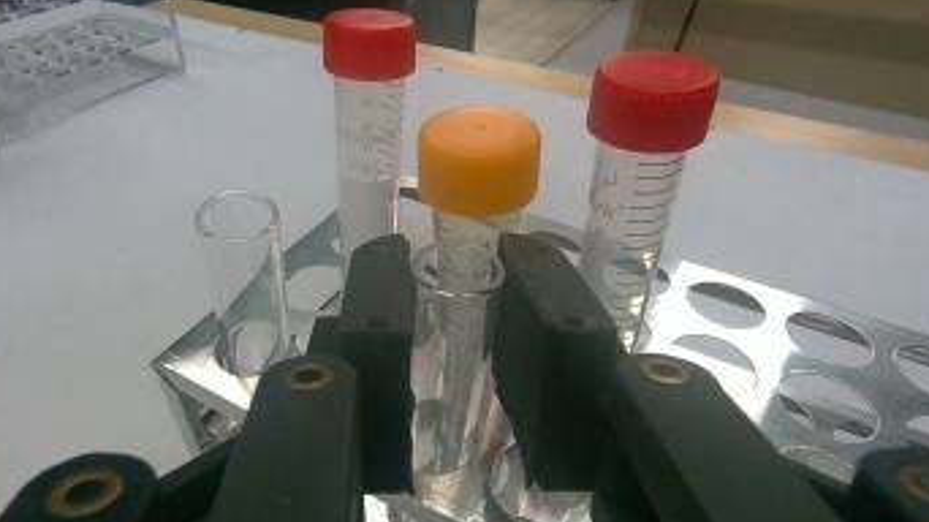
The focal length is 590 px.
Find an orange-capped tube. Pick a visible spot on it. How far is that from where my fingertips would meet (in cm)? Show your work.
Where the fingertips would meet: pixel (456, 325), depth ≈ 11.2 cm
Orange-capped tube: pixel (479, 164), depth ≈ 9.3 cm
Ahead = object depth − fingertip depth = 9.3 − 11.2 = -1.9 cm
Right of the fingertips ≈ 0.2 cm
Down from the fingertips ≈ -2.6 cm
Total distance = √(ahead² + right² + down²) = √((-1.9)² + 0.2² + (-2.6)²) = 3.2 cm
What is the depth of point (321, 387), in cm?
7.0
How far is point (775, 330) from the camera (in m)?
0.141
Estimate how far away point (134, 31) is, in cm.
43.2
